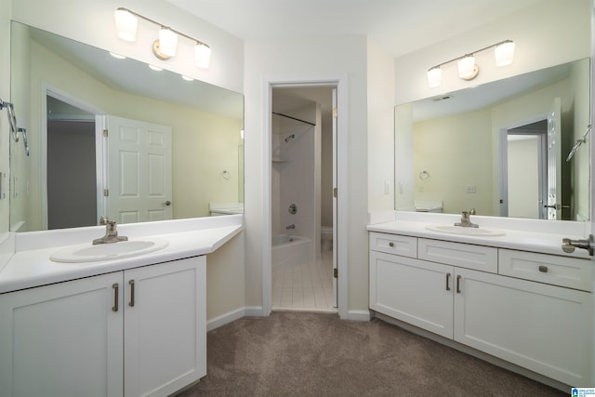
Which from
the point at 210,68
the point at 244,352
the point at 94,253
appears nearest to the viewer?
the point at 94,253

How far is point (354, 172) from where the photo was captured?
2.10 metres

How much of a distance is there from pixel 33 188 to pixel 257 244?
140 centimetres

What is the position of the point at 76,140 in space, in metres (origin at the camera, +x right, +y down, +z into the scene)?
(-1.25, -0.33, 1.42)

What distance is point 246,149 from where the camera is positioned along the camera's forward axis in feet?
7.04

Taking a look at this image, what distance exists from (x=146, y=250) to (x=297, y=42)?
193cm

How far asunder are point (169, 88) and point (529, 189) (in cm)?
267

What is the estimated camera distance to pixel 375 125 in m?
2.17

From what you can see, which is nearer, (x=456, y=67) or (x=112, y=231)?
(x=112, y=231)

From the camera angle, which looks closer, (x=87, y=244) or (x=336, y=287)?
(x=87, y=244)

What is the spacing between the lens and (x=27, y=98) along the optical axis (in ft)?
4.17

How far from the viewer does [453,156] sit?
216 cm

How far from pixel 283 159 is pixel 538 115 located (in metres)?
3.18

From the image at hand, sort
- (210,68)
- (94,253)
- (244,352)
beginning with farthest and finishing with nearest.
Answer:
1. (210,68)
2. (244,352)
3. (94,253)

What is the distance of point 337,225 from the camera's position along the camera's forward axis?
215 cm

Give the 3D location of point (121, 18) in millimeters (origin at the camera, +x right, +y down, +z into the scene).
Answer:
(-1047, -1071, 1498)

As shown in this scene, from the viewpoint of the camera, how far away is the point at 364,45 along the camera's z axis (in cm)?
207

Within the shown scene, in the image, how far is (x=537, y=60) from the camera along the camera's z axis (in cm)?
171

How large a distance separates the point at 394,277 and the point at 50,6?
2677 mm

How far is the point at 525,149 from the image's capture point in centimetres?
181

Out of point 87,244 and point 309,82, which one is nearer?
point 87,244

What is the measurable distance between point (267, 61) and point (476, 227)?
84.3 inches

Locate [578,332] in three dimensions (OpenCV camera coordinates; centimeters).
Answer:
(139, 66, 124)
